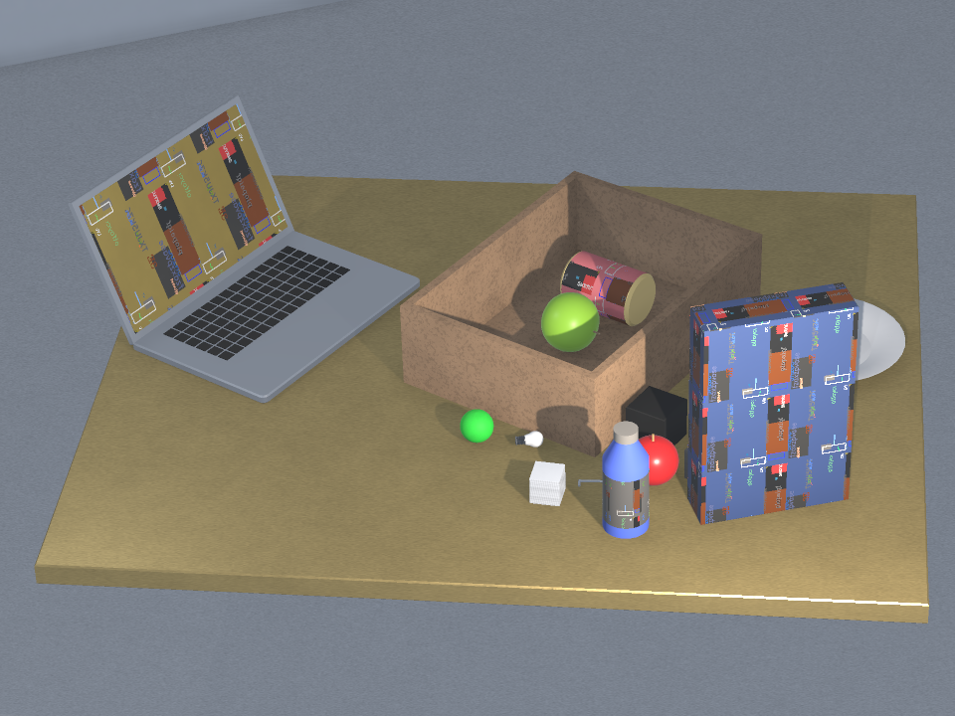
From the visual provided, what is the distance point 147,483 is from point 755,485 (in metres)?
0.758

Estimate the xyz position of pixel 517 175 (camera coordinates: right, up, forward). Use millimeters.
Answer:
(75, 340, 5551)

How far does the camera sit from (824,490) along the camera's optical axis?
363.7 centimetres

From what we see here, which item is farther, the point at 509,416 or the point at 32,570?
the point at 32,570

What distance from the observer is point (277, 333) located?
13.019 ft

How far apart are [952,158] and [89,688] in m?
2.061

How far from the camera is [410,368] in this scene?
3867 mm

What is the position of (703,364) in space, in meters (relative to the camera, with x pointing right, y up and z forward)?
(0.265, -0.008, 3.485)

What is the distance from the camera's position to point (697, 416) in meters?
3.550

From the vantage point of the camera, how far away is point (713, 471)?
357.8 centimetres

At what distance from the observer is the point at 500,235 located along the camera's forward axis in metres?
3.953

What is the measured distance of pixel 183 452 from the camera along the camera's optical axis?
3773 mm

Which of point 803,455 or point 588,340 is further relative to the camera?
point 588,340

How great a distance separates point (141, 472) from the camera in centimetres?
374.0

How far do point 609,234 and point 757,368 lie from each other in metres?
0.624

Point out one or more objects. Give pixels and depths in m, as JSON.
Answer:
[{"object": "laptop", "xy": [225, 263], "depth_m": 4.084}, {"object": "box", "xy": [771, 402], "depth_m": 3.541}]

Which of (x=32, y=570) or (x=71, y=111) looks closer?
(x=32, y=570)

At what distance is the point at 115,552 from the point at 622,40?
2622 millimetres
